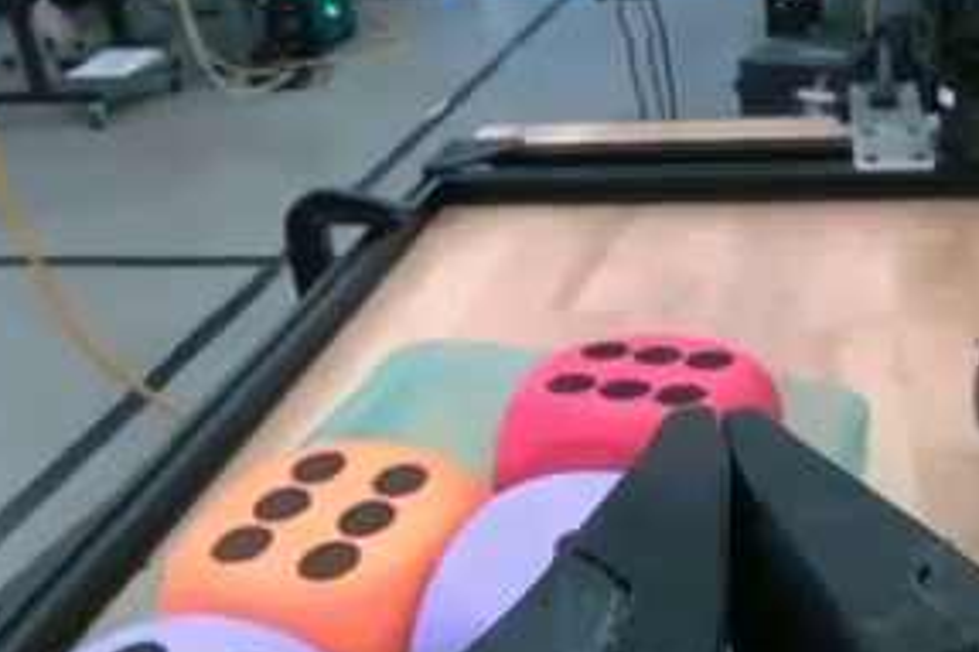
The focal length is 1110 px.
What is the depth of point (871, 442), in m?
0.46
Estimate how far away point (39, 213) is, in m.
3.29
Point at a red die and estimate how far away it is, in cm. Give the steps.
Pixel: (602, 390)
Edge pixels: (503, 423), (769, 379)
Size in the image = √((769 - 503)² + (423 - 379)²) = 270 px
Physical size ≈ 8.6 cm
Distance = focal length × physical size / size in the image = 1110 × 8.6 / 270 = 35.4 cm
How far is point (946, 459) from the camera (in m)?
0.45
